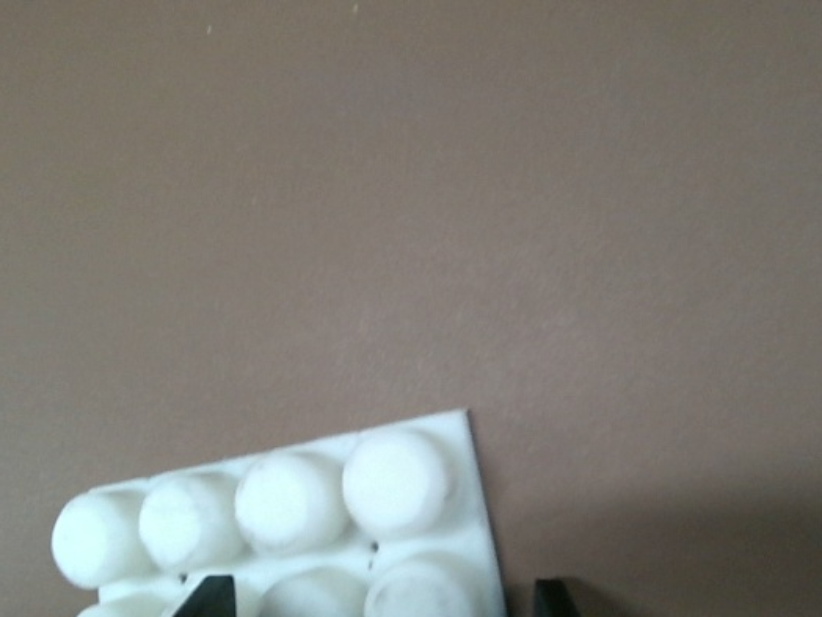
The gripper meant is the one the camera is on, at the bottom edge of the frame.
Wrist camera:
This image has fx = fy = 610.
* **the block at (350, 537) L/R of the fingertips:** left
